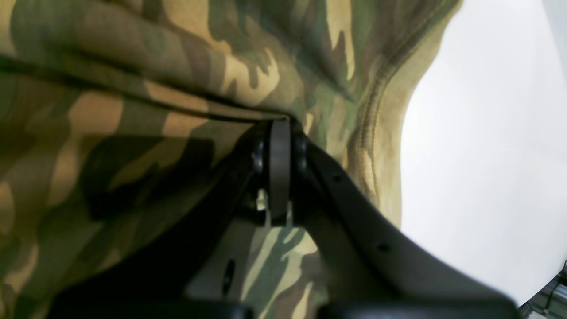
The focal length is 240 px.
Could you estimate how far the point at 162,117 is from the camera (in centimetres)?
9.2

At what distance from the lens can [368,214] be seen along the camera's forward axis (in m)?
0.066

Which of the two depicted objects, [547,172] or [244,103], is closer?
[244,103]

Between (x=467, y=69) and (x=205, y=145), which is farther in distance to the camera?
(x=467, y=69)

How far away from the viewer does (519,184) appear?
0.265 meters

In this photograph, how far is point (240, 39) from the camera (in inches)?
3.97

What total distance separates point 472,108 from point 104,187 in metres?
0.241

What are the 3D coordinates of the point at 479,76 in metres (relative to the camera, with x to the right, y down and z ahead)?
(0.148, -0.063, 0.182)

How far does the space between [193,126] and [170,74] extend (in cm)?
2.0

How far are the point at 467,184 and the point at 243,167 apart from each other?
22.0cm

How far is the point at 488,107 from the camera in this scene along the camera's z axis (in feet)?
0.651

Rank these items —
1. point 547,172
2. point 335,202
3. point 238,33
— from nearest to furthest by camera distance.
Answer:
1. point 335,202
2. point 238,33
3. point 547,172

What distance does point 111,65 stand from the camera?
0.080 m

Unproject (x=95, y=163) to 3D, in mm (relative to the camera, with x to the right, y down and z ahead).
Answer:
(-66, 1, 85)

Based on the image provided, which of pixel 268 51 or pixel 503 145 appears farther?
pixel 503 145

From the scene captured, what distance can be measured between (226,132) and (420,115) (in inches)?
5.20

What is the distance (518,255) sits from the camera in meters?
0.322

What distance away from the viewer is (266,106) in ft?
0.359

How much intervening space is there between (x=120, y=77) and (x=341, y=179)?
8.3 centimetres

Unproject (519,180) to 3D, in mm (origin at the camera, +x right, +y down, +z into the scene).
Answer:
(256, 23, 261)

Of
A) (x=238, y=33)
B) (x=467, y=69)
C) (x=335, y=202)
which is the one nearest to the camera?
(x=335, y=202)

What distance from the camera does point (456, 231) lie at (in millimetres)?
227

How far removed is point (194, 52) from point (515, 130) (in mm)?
290
